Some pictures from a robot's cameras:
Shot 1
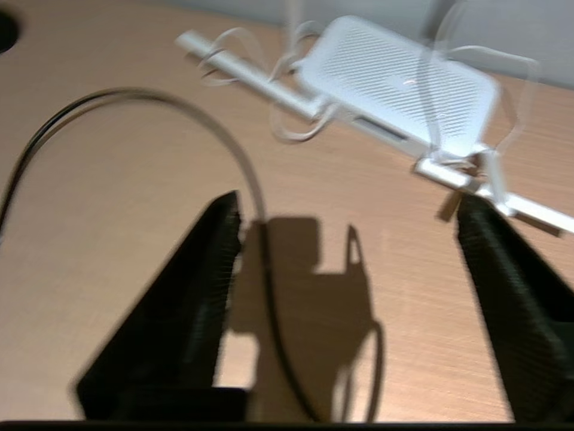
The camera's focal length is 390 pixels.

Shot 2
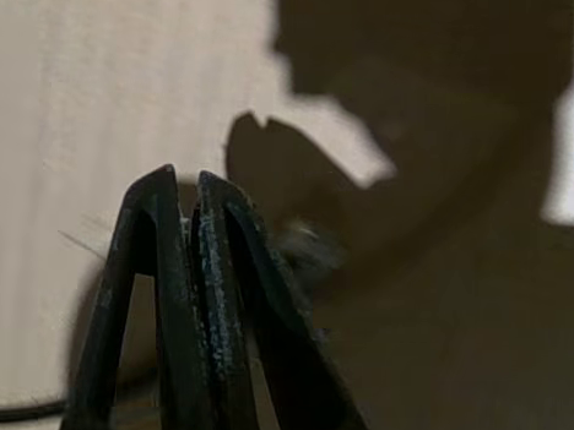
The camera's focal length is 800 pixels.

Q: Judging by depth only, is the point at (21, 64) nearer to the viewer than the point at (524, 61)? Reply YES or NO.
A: NO
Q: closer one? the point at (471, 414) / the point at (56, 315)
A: point at (471, 414)
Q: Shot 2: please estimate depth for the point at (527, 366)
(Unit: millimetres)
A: 183
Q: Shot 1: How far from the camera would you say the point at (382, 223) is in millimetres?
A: 378
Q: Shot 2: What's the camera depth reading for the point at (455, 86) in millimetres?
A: 178
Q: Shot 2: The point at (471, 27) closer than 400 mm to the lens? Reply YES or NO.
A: YES
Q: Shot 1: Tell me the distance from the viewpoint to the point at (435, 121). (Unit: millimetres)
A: 381
